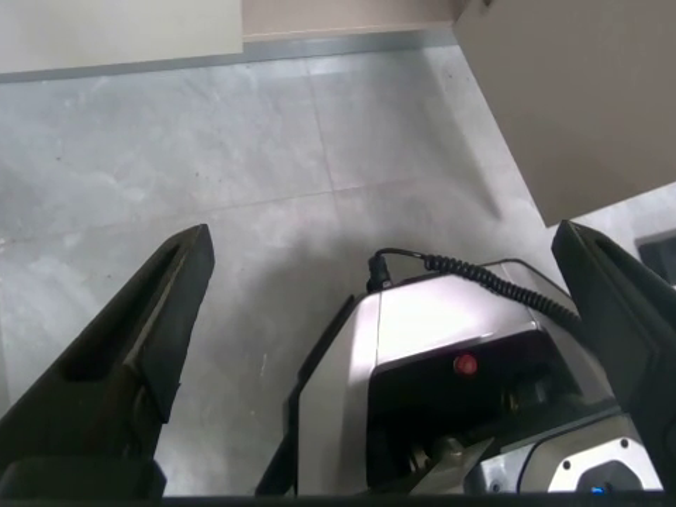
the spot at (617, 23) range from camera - 564 mm.
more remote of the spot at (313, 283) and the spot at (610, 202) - The spot at (313, 283).
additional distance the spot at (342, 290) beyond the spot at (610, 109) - 229 mm.
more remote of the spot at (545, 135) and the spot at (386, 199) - The spot at (386, 199).
